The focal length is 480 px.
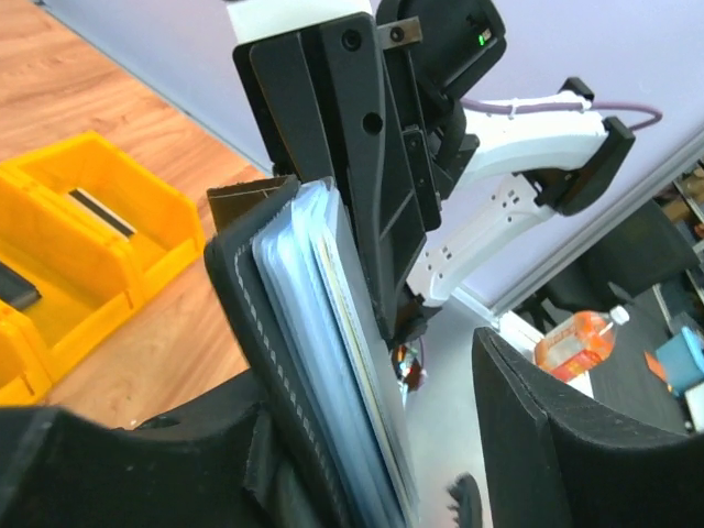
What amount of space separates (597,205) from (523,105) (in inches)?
19.75

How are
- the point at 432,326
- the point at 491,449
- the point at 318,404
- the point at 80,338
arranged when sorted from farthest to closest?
1. the point at 432,326
2. the point at 80,338
3. the point at 491,449
4. the point at 318,404

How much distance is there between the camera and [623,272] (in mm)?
2304

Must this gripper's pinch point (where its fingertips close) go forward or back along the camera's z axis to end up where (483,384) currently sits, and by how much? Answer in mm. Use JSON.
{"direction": "back", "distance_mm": 34}

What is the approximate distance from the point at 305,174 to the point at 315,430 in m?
0.123

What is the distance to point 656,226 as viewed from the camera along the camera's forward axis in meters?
2.332

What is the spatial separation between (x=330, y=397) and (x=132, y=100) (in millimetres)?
829

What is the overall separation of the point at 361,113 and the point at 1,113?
2.077ft

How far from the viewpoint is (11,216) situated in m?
0.504

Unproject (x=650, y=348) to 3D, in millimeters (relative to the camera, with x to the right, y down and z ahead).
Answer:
(2563, 724, 3791)

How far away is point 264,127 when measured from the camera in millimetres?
210

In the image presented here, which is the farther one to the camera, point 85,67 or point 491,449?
point 85,67

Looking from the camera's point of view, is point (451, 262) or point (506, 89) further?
point (506, 89)

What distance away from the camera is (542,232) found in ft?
2.824

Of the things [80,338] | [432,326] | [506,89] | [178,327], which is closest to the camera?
[80,338]

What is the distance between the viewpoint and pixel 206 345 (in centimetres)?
57.1

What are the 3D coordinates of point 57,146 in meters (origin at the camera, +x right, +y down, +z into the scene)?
(-0.314, -0.126, 0.546)

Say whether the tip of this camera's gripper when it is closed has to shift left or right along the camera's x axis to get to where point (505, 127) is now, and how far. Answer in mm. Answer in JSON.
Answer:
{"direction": "right", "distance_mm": 113}

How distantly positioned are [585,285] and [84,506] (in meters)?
2.688

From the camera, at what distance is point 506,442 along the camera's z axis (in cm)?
8.9

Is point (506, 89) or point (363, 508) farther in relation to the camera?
point (506, 89)

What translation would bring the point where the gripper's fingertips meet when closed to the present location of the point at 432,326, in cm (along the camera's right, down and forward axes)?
(13.0, 9.1, 69.1)

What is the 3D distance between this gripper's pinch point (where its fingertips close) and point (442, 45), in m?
0.180

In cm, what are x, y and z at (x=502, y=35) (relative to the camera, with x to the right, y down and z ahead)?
(8.6, -13.1, 26.4)

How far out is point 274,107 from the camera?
0.620 feet

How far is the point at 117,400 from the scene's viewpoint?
1.581 ft

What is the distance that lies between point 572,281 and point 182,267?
2262 mm
